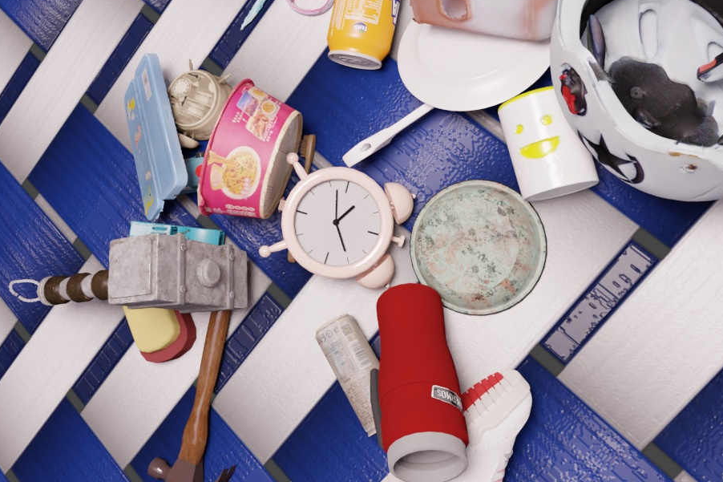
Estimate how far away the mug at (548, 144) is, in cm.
79.3
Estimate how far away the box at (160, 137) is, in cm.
100.5
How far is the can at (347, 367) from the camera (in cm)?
86.6
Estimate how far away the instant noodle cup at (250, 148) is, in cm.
90.2
